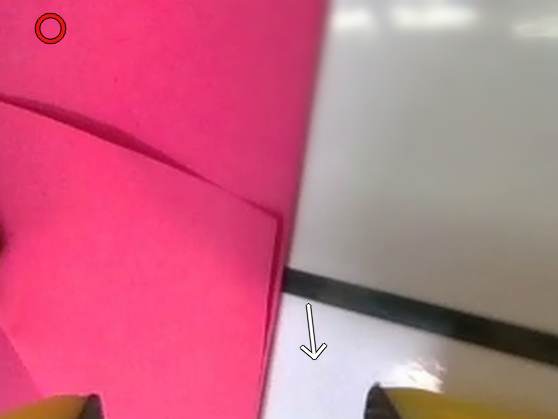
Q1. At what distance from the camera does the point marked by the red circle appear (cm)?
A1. Estimated at 13.1 cm.

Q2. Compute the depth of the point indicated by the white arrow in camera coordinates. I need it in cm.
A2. I'd estimate 11.2 cm.

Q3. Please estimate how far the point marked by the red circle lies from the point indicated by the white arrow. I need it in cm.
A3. Around 7.0 cm, point to point.

